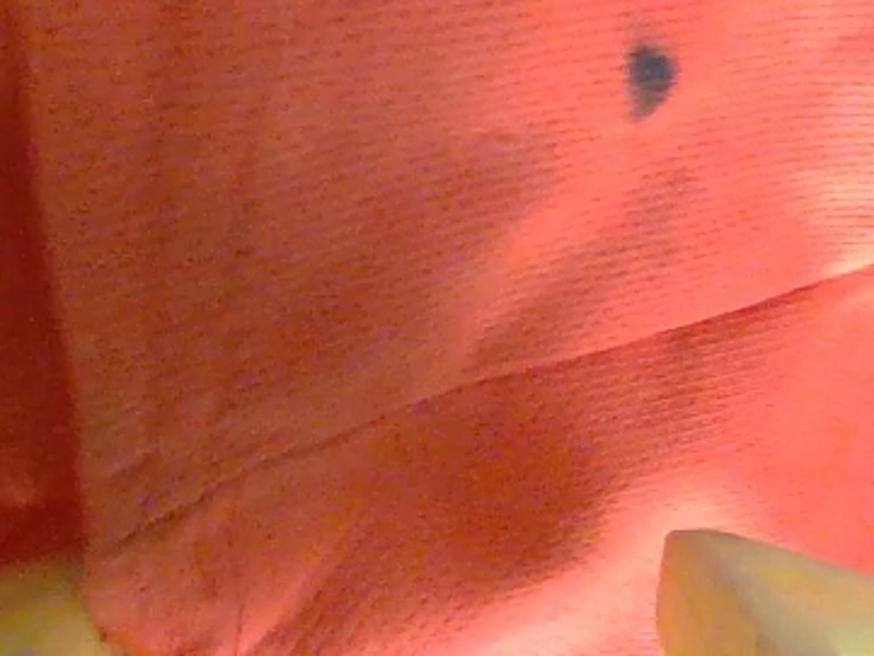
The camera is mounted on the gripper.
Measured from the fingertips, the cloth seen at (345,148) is 0.044 m away.
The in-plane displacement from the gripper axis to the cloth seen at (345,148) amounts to 0.004 m to the left and 0.044 m up.
